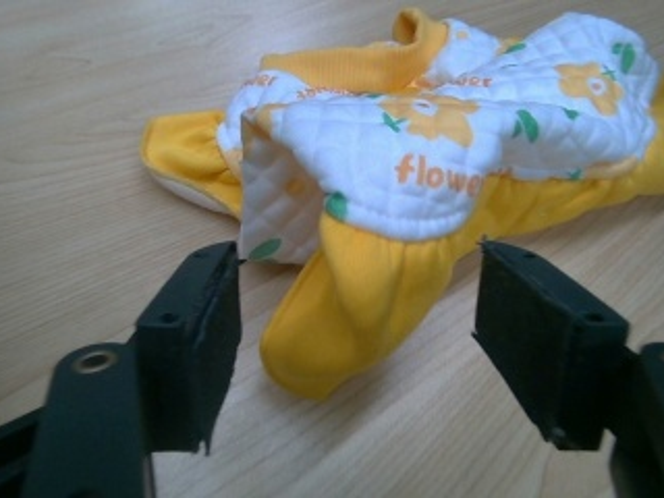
Give me the range from the camera to the garment at (453,164).
roughly 12.5 cm
Is the surface at (573,374) more than 20 cm from where the picture was taken? Return a boolean.
false
whether the surface at (619,397) is farther from the viewer than the surface at (111,148)
Return a boolean.
false
